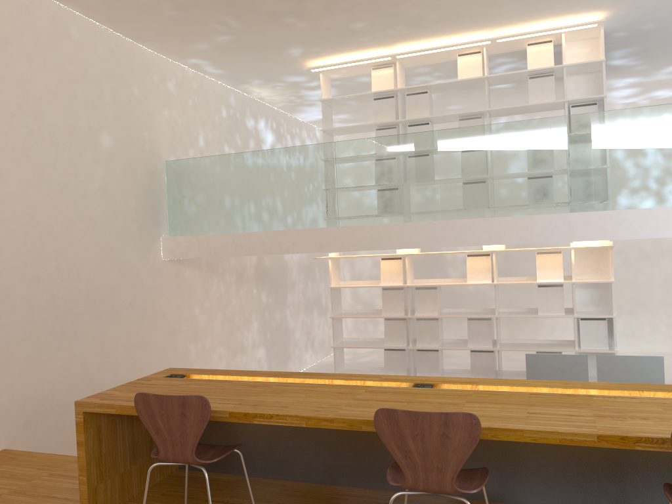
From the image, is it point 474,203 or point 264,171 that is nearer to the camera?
point 474,203

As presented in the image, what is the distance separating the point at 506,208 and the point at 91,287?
137 inches

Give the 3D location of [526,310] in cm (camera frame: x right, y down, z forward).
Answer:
(198, 61, 605)

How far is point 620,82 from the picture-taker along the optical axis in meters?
7.84

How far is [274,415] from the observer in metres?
2.45

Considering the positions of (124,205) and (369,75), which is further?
(369,75)

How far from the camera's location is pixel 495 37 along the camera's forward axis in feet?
18.4

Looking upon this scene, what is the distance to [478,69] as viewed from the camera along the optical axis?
5893 millimetres

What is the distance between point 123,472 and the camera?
10.0 ft

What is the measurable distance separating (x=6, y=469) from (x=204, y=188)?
2968 mm

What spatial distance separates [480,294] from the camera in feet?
32.6

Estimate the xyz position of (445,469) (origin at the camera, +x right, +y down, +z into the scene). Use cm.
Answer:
(39, 78, 208)

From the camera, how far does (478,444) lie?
288 cm

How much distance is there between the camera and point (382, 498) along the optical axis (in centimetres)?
297

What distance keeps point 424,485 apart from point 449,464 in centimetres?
14

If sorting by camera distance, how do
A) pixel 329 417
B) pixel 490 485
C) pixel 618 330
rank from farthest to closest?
pixel 618 330
pixel 490 485
pixel 329 417

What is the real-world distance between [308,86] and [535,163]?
358cm

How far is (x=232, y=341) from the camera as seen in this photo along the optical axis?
6962mm

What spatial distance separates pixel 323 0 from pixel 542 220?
2.52 meters

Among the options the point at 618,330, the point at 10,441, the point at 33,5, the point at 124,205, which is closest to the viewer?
the point at 10,441

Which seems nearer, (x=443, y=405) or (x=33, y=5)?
(x=443, y=405)

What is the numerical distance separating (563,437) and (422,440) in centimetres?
50

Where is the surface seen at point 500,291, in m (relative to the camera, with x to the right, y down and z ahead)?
(2.78, 0.67, 9.84)
